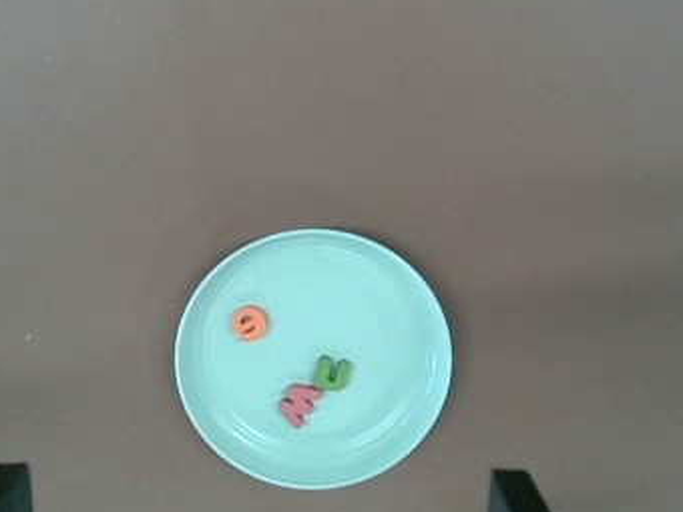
Looking at this photo, what's the depth of the spot at pixel column 280, row 442 (inches)? Round it. Format: JSON
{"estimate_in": 23}
How far is it from the spot at pixel column 432, row 294 over to the spot at pixel column 228, row 159 (inches)? Round it. Format: JSON
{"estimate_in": 7}
How far away does the spot at pixel column 228, row 159 sit from the point where this was shot (inches)? Round it. Format: JSON
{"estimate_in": 22}
I want to know how far the spot at pixel column 525, row 115 is from the spot at pixel column 631, row 496. Answer in inches. Round it. Format: JSON
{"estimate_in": 12}
Estimate the distance from the camera to the spot at pixel column 15, row 171. Answer in inches. Round it. Format: JSON
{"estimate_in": 22}
Tell me how far it is between the spot at pixel column 15, row 171 and the spot at pixel column 280, row 442. Answer in inches. Round it. Format: JSON
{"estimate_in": 11}
